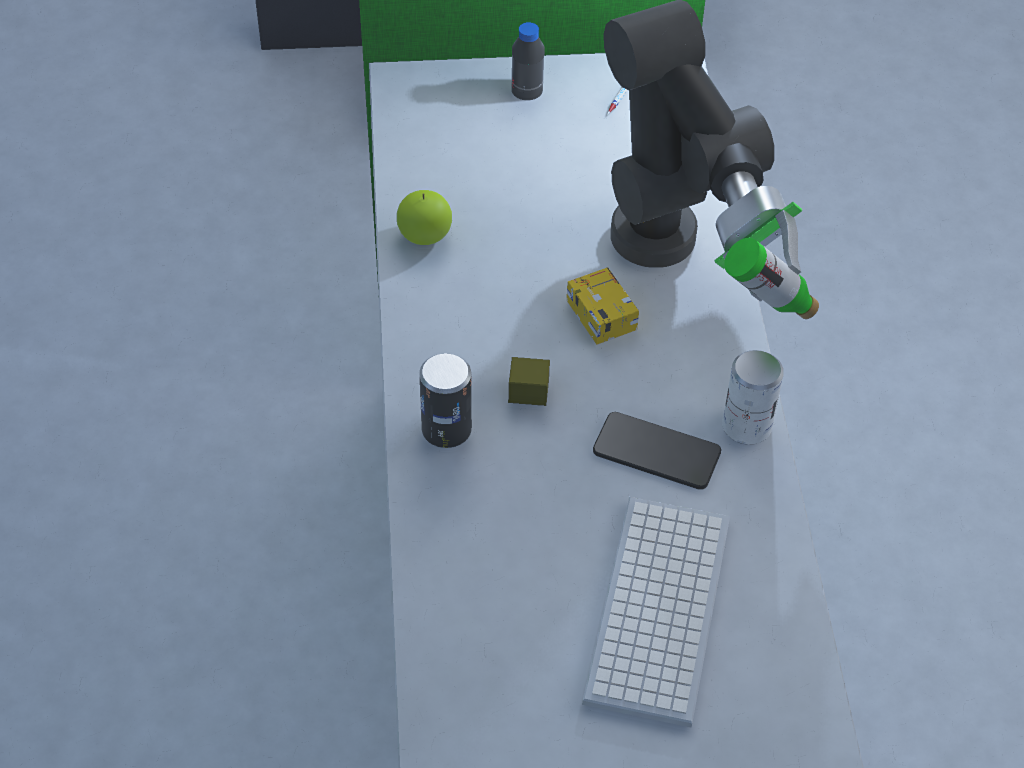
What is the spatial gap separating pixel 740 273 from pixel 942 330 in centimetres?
162.7

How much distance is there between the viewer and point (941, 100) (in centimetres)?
413.8

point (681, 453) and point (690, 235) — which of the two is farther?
point (690, 235)

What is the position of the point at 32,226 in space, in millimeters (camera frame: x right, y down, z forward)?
(-1043, -342, 3836)

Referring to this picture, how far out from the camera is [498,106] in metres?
2.730

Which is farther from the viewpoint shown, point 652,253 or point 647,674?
point 652,253

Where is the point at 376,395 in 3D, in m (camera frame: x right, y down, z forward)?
(-0.273, 0.023, 3.552)

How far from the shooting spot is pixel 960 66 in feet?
13.830

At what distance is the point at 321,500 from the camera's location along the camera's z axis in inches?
133.32

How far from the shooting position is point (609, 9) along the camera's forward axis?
2831 mm

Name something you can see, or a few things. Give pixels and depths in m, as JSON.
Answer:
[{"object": "can", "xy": [752, 397], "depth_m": 2.240}, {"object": "bottle", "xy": [527, 63], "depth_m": 2.683}]

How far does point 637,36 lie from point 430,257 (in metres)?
0.458

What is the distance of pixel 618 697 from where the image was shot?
6.762 feet

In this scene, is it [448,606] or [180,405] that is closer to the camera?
[448,606]

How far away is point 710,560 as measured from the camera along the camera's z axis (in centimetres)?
218.4

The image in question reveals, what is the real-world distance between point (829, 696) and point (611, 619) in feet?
0.894

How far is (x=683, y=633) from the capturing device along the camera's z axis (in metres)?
2.117

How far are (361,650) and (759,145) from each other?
4.216 feet
